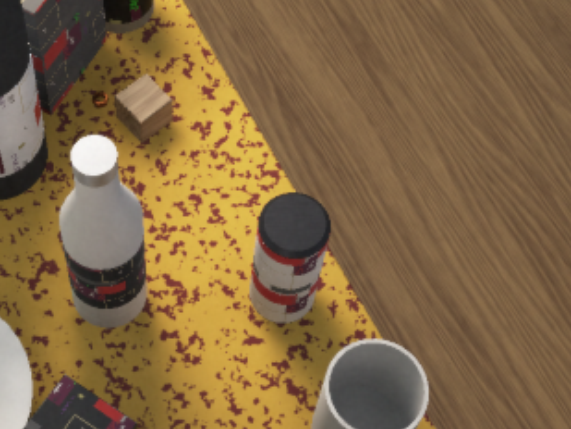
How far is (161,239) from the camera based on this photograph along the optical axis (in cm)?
104.6

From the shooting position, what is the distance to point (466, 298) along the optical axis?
205.9 centimetres

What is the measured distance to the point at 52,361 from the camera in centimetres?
99.3

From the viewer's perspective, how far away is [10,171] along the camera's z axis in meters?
1.01

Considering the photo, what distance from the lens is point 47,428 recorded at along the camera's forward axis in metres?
0.89

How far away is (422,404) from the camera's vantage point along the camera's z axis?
90.5 centimetres

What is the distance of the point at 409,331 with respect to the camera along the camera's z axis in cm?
202.6

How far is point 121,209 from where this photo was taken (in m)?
0.87
